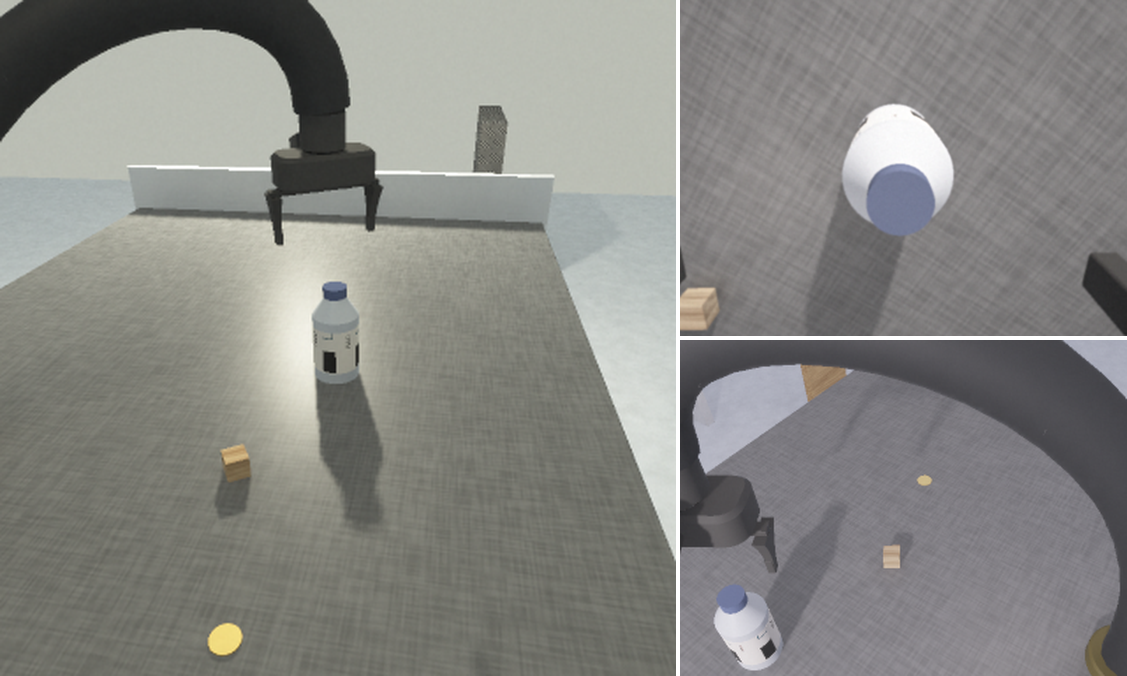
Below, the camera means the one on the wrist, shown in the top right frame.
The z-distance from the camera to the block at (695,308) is 277 mm.
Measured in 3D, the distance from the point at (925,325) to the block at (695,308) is 195 mm.
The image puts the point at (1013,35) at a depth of 256 mm.
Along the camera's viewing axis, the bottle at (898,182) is 151 mm out.
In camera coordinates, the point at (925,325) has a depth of 320 mm.
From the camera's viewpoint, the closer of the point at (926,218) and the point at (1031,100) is the point at (926,218).
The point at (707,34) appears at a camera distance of 245 mm.
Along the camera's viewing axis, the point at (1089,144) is 281 mm out.
